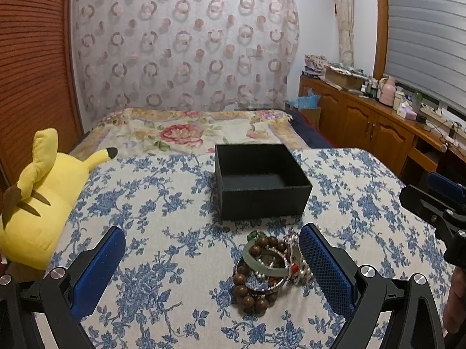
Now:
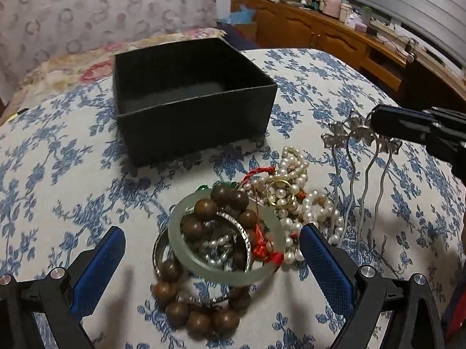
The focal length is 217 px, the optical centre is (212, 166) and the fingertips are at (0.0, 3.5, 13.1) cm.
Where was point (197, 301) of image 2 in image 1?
[252, 288]
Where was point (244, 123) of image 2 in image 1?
[290, 206]
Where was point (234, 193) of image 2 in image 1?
[278, 243]
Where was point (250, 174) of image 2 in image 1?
[287, 235]
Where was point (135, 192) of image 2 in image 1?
[220, 233]
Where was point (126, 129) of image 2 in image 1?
[225, 198]
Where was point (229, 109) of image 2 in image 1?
[282, 198]
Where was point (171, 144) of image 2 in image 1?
[246, 211]
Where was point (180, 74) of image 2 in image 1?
[256, 165]
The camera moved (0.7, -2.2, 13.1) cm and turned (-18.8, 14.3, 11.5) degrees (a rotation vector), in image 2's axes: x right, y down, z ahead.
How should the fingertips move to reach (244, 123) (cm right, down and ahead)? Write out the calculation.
Same point in image 1: (290, 206)
Lens distortion: too large to triangulate
Depth ≈ 18.3 cm
Right of the camera = (x - centre x) * depth / focal length = (244 - 212) * 18.3 / 217 = 2.7 cm
Down from the camera = (y - centre y) * depth / focal length = (123 - 166) * 18.3 / 217 = -3.6 cm
From the fingertips = (right, down, depth) - fingertips = (2.7, -3.6, 18.3) - (0.0, 3.5, 13.1) = (2.7, -7.1, 5.2) cm
Would closing now pinch that exact spot? no
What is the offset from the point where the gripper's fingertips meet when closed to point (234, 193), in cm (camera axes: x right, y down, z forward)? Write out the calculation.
Same point in image 1: (278, 243)
Lens distortion: too large to triangulate
Depth ≈ 13.3 cm
Right of the camera = (x - centre x) * depth / focal length = (234 - 212) * 13.3 / 217 = 1.3 cm
Down from the camera = (y - centre y) * depth / focal length = (193 - 166) * 13.3 / 217 = 1.7 cm
From the fingertips = (right, down, depth) - fingertips = (1.3, 1.7, 13.3) - (0.0, 3.5, 13.1) = (1.3, -1.8, 0.2) cm
Would closing now pinch that exact spot? maybe
